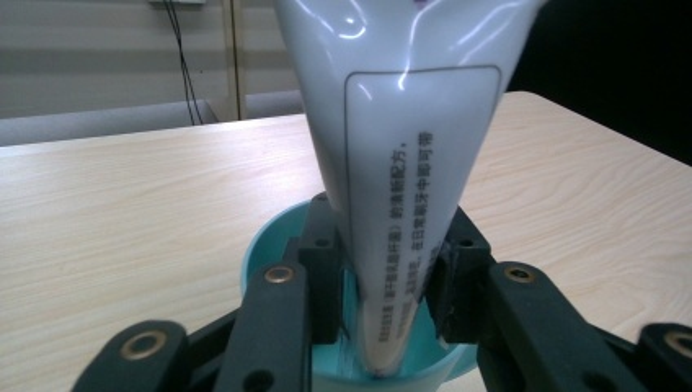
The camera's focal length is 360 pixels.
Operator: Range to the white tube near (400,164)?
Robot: 2.3 in
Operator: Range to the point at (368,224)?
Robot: 2.7 in
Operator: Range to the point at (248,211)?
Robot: 11.6 in
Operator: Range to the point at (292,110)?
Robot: 67.1 in
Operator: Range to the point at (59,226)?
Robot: 10.2 in
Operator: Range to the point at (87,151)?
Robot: 13.2 in
